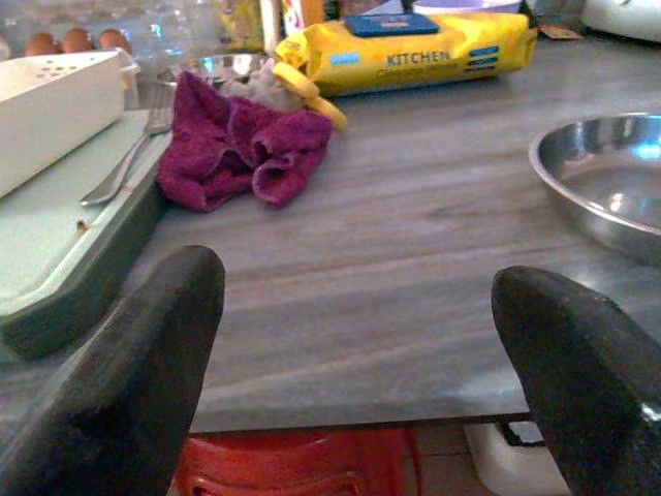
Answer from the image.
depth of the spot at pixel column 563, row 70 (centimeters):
46.3
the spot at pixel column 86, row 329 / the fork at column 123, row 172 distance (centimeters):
11.9
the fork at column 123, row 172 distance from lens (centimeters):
26.7
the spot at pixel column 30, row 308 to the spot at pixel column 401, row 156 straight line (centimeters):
24.3
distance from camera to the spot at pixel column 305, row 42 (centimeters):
39.2
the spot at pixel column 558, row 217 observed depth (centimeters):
22.7
